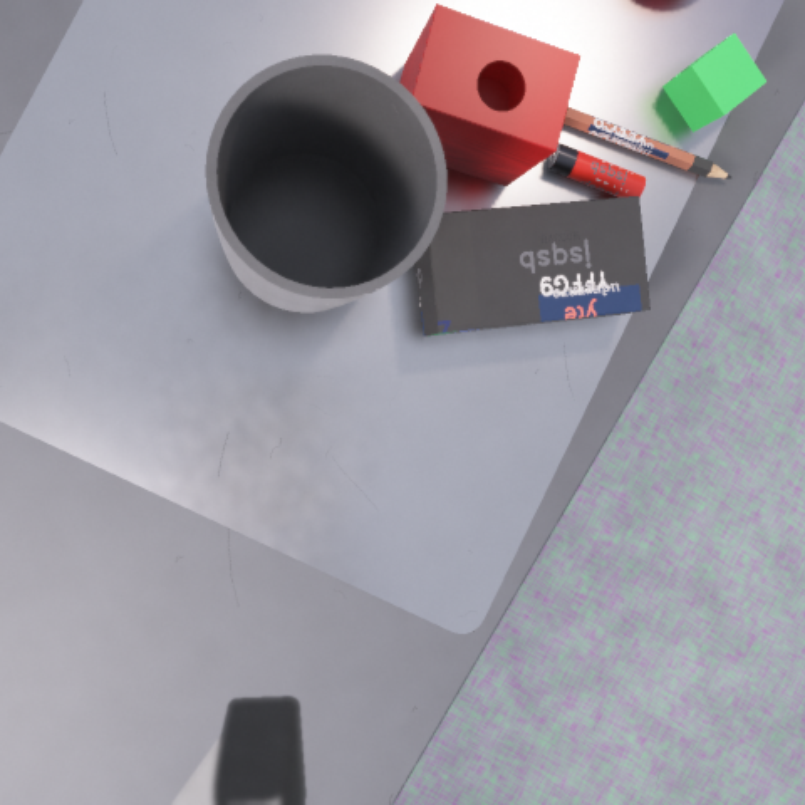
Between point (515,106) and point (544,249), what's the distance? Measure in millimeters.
69
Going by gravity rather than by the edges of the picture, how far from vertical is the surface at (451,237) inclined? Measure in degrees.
90
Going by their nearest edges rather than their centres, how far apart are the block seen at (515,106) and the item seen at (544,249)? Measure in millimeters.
16
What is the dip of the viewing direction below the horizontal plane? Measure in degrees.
79
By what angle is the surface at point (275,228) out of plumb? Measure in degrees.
90
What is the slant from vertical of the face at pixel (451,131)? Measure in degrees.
0
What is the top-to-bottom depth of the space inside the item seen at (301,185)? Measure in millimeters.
109
